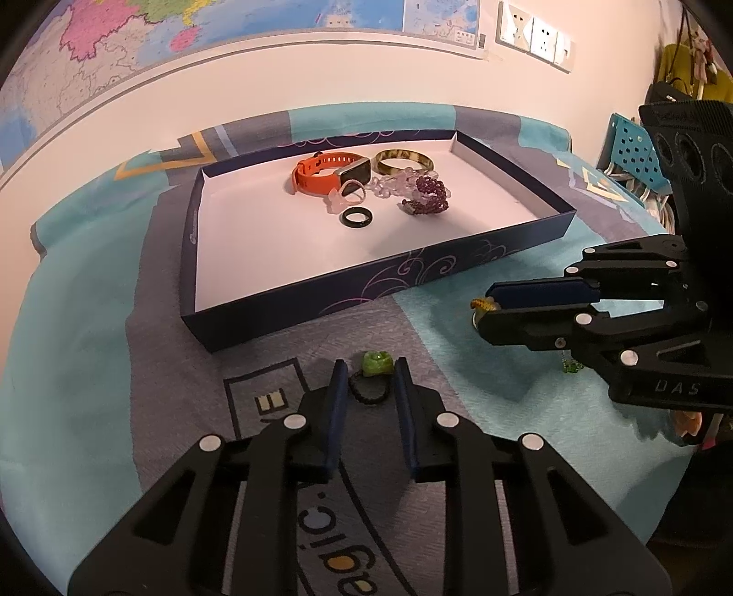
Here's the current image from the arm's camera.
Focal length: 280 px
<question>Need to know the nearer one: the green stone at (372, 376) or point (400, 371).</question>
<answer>point (400, 371)</answer>
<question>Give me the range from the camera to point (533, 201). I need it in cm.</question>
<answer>23.3 centimetres</answer>
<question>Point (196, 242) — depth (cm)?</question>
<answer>15.7 centimetres</answer>
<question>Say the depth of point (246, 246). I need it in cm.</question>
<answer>18.2 centimetres</answer>
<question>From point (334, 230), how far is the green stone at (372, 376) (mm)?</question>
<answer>110 millimetres</answer>
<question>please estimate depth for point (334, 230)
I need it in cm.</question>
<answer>19.6 centimetres</answer>
